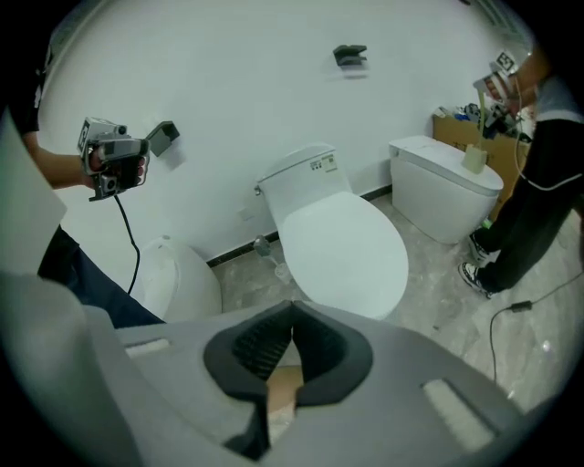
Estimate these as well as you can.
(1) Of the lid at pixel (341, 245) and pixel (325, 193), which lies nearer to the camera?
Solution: lid at pixel (341, 245)
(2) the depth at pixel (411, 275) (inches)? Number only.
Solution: 23.4
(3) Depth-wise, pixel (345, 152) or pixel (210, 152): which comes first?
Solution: pixel (210, 152)
